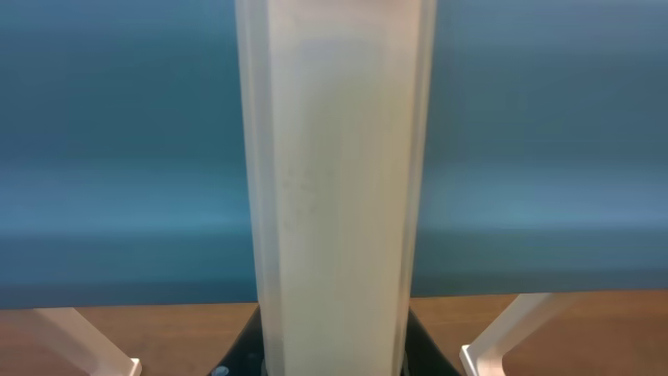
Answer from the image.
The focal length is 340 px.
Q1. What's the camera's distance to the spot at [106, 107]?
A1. About 6.3 cm.

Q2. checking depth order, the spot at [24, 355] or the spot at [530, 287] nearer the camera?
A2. Closer: the spot at [530, 287]

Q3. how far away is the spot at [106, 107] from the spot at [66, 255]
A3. Best guess: 3.1 cm.

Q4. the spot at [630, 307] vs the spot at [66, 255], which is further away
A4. The spot at [630, 307], it's more distant.

